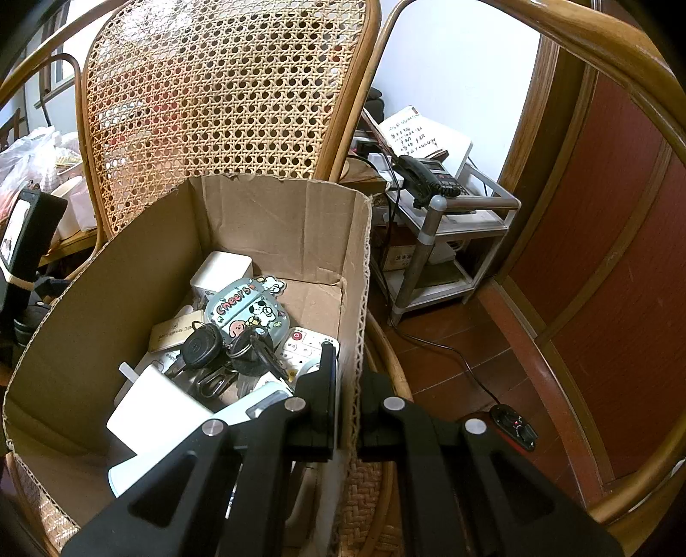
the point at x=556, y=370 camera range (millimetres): 690
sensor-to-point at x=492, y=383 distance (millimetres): 687
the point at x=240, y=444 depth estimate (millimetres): 66
